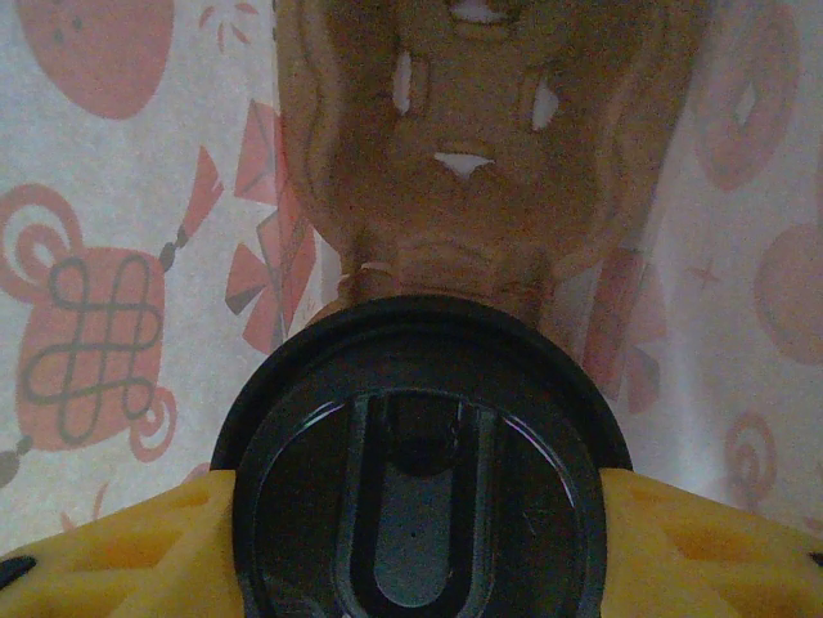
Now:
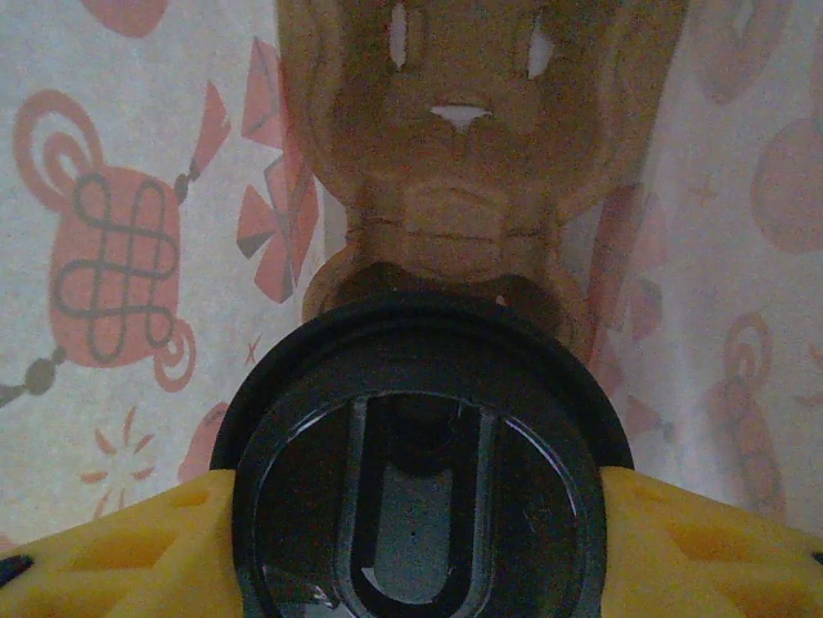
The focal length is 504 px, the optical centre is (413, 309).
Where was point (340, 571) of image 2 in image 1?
moved
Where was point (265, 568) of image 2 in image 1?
moved
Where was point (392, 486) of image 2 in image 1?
moved
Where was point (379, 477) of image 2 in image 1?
moved
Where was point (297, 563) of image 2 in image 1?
moved
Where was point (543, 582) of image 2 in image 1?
on the gripper
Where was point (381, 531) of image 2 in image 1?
moved
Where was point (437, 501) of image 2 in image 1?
moved
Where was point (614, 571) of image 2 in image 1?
on the gripper
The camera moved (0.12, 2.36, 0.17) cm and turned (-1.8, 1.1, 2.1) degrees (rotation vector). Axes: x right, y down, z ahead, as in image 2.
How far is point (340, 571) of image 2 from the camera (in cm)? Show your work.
Match in image 1: it moved, so can't triangulate
Depth ≈ 8.0 cm
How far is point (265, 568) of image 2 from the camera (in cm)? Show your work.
Match in image 1: it moved, so can't triangulate
Depth ≈ 7.9 cm
